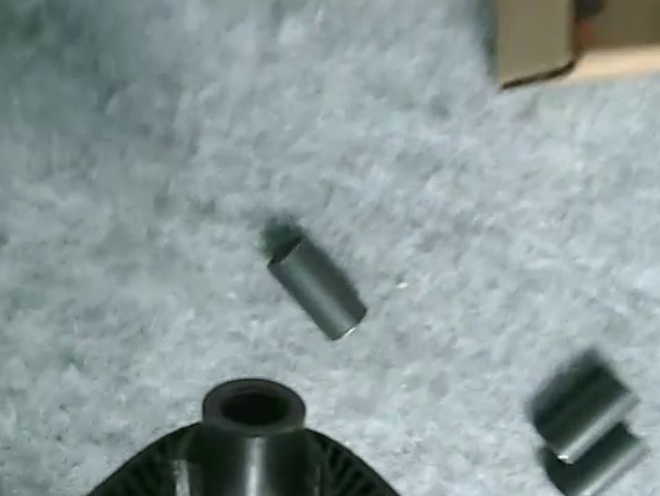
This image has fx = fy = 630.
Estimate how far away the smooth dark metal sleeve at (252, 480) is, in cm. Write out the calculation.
Physical size ≈ 1.9 cm
Opposite edges: (201, 480), (305, 480)
Size in pixels = 305 - 201 = 104 px
Depth = focal length × physical size / size in pixels = 630 × 1.9 / 104 = 11.5 cm
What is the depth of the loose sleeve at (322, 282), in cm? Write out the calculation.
Physical size ≈ 1.9 cm
Opposite edges: (299, 303), (340, 267)
Size in pixels = √((340 - 299)² + (303 - 267)²) = 55 px
Depth = focal length × physical size / size in pixels = 630 × 1.9 / 55 = 21.8 cm
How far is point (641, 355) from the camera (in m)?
0.231
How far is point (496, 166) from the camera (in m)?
0.211
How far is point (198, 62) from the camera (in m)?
0.199
